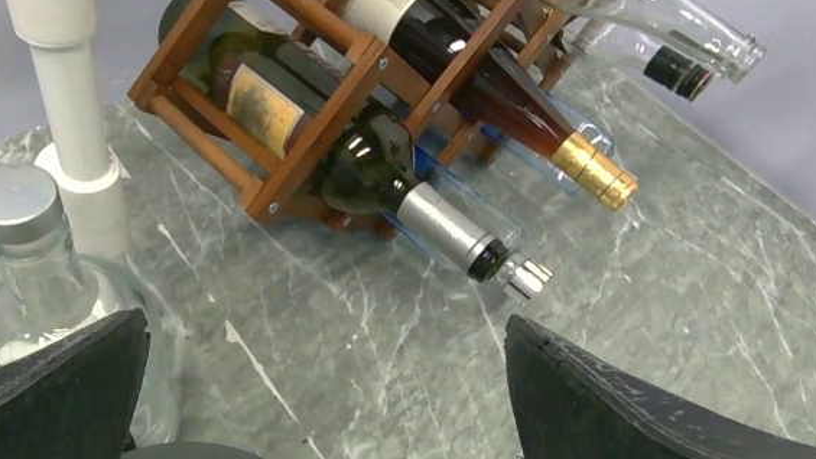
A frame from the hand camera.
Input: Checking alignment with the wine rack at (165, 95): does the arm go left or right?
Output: Left
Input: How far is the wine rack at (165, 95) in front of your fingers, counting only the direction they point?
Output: 9.9 inches
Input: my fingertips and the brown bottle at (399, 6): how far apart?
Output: 15.8 inches
